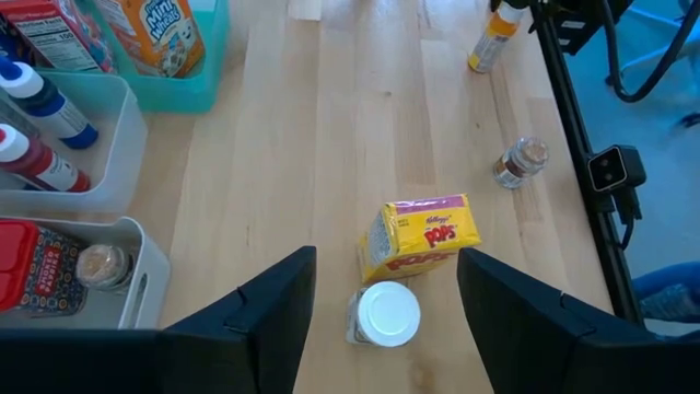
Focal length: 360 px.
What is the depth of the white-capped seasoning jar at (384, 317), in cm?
24.4
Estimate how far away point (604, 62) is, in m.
1.71
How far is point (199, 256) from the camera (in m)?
0.35
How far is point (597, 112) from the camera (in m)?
1.59
